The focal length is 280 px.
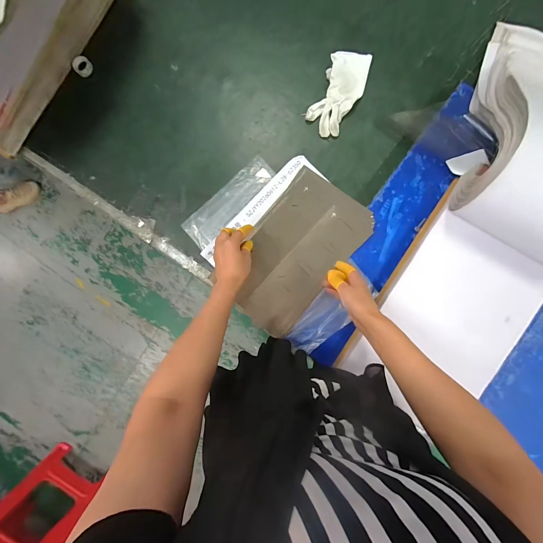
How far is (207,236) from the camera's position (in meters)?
0.597

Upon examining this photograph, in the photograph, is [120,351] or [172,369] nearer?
[172,369]

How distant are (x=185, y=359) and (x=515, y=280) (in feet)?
1.988

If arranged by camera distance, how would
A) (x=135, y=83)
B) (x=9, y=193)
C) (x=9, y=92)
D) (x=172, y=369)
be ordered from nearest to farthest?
(x=172, y=369), (x=9, y=92), (x=135, y=83), (x=9, y=193)

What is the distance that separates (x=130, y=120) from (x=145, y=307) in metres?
1.052

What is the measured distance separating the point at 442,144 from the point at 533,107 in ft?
0.505

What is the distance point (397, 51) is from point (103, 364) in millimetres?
1700

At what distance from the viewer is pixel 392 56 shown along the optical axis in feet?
1.904

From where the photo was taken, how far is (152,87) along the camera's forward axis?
0.605 m

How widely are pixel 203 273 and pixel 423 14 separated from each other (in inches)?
27.14

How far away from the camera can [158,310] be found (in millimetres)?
1449

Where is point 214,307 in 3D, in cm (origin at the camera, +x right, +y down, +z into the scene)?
(-8.5, 5.4, 41.6)

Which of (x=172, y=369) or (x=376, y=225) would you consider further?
(x=376, y=225)

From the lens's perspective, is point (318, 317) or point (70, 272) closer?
point (318, 317)

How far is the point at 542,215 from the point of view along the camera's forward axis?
0.520m

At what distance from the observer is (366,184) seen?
58.2 cm

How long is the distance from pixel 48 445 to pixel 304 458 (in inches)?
77.19

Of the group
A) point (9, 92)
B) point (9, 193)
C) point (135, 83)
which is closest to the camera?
point (9, 92)

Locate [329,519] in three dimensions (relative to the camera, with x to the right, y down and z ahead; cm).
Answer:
(3.5, 15.0, 17.0)

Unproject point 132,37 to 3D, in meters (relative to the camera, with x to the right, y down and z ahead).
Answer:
(-0.303, -0.510, 0.611)

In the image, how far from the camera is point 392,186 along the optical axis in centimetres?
57.7

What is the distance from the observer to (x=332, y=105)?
56.7 centimetres

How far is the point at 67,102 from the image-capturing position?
2.026ft
